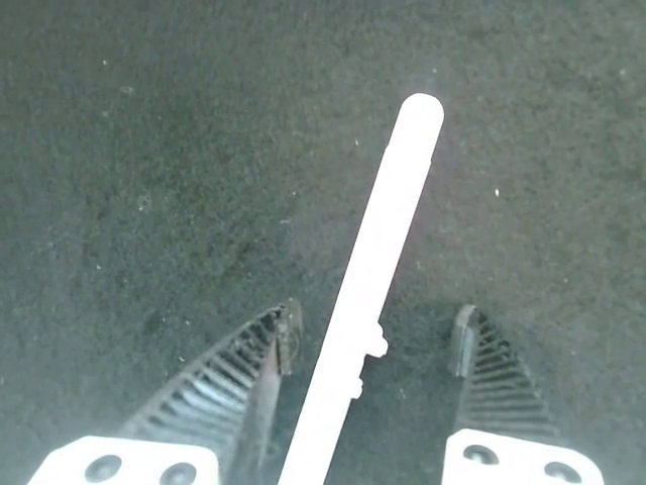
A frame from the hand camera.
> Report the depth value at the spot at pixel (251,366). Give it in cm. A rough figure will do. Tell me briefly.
10 cm from the camera.
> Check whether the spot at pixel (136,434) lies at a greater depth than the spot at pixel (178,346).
no
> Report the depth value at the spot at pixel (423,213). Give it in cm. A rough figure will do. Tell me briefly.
It's about 14 cm away.
